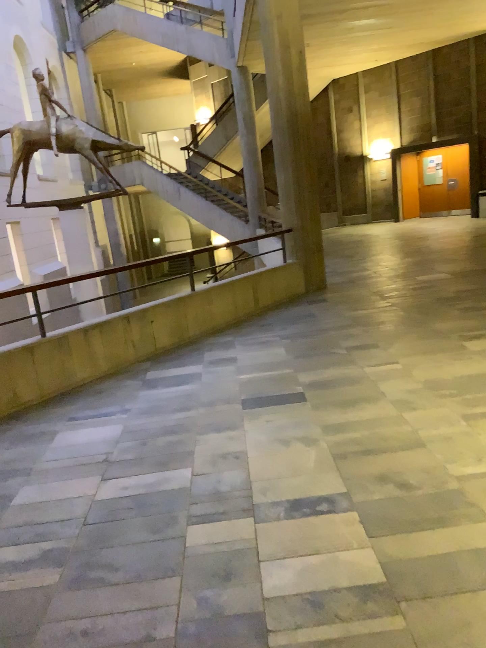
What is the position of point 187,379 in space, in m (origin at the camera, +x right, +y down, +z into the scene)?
(-0.45, 0.51, 4.41)

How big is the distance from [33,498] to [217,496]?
992 millimetres

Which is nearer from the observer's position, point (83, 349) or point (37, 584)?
point (37, 584)

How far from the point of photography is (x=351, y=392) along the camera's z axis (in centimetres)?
369

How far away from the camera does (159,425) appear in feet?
11.6

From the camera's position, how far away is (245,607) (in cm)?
188

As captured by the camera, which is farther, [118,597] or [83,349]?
[83,349]

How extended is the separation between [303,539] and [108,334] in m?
3.13

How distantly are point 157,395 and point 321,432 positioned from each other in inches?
59.0

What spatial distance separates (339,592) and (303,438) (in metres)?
1.24

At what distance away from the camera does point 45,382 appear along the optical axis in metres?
4.39

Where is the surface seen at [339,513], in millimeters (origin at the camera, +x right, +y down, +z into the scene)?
(424, 858, 2348)

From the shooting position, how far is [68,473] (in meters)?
3.03

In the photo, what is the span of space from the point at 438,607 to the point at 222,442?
1596 millimetres

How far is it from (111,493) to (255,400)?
4.31 ft

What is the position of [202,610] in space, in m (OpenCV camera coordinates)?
(-0.14, 1.03, 1.90)

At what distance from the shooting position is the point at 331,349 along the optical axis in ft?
15.5

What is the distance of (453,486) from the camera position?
2438mm

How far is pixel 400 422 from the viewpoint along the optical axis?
3137 mm

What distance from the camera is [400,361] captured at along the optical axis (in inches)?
164
